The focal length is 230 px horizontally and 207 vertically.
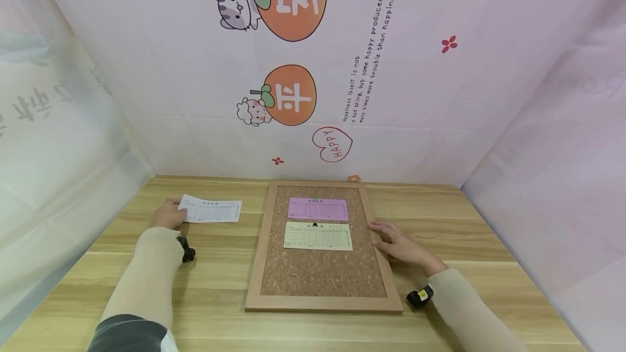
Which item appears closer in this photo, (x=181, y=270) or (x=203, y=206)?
(x=181, y=270)

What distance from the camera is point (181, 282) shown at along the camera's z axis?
48.1cm

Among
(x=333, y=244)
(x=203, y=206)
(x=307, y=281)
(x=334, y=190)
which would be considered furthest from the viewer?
(x=334, y=190)

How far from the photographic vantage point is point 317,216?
62.8 cm

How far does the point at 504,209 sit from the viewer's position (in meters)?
0.62

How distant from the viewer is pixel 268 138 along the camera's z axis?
2.095 feet

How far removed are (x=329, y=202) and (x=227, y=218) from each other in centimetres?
28.5

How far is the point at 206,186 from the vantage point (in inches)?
28.57

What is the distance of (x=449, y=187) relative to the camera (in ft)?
2.55

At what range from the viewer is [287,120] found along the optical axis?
23.28 inches

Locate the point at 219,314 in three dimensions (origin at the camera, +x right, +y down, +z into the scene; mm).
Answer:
(-162, 286, 431)

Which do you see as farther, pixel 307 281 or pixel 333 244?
pixel 333 244

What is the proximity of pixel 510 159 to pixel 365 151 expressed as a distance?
1.243 ft

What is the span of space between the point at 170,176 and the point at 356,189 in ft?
1.98

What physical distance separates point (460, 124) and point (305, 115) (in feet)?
1.32

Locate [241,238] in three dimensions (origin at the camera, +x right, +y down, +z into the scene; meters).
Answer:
(-0.161, 0.174, 0.575)

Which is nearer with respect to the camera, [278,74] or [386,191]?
[278,74]

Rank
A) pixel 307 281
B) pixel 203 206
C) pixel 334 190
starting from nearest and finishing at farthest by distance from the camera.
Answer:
pixel 307 281
pixel 203 206
pixel 334 190

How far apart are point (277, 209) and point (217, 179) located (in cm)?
25.7

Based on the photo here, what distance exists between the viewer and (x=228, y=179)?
766mm

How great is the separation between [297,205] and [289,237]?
11.7cm

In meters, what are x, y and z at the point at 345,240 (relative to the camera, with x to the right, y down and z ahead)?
(0.094, 0.176, 0.567)

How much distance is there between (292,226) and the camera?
0.59m
